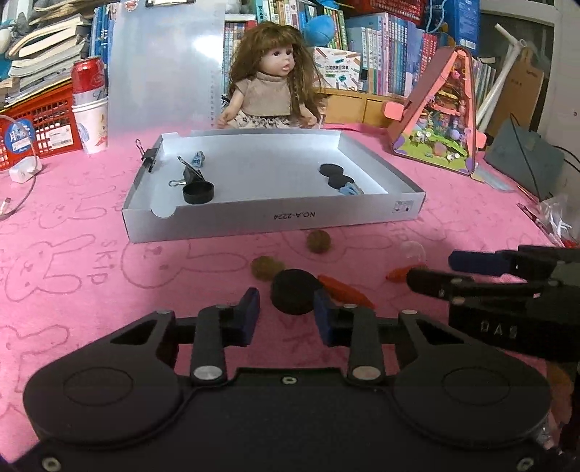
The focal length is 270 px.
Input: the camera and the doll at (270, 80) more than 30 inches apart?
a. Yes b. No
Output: b
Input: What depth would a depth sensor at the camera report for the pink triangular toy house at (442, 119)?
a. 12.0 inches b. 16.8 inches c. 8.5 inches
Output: b
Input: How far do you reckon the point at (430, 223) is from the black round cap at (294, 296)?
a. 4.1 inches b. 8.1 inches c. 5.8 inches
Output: b
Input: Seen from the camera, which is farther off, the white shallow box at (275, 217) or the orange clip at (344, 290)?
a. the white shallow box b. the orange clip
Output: a
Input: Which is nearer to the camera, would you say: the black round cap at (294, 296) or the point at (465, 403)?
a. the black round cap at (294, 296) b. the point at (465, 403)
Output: b
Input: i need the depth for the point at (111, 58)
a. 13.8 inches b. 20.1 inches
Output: a
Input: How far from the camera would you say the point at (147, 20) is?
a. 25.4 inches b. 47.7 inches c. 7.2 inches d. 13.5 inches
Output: d
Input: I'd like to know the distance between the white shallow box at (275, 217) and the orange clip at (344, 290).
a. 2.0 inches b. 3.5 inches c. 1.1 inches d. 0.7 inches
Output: b
